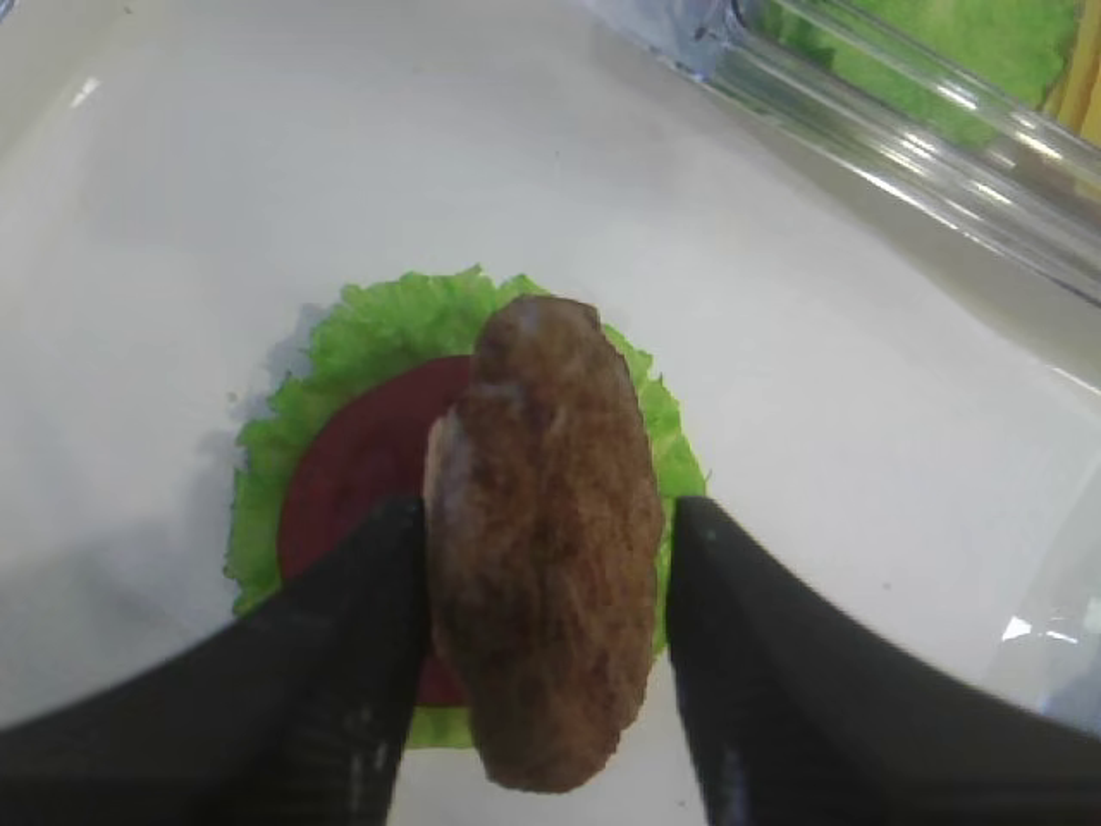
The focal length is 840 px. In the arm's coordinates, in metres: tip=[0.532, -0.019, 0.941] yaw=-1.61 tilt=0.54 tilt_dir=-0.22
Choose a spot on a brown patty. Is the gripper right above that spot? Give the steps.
Brown patty: pixel (544, 551)
Spot straight below the gripper: (552, 559)
Offset right in the image ≈ -0.003 m
Offset up in the image ≈ 0.002 m
Image right, in the arm's axes = (cos(yaw), sin(yaw)) = (cos(-1.61), sin(-1.61)) = (-0.039, -0.999)
Image up, in the arm's axes = (-sin(yaw), cos(yaw)) = (0.999, -0.039)
Move = offset right · image right + offset up · image up = -0.003 · (-0.039, -0.999) + 0.002 · (0.999, -0.039) = (0.002, 0.003) m
Goal = tip + move = (0.532, -0.019) + (0.002, 0.003) = (0.534, -0.016) m
Distance to move = √(0.002² + 0.003²) = 0.004 m
Lined up (within 0.02 m)? 0.004 < 0.02, so yes
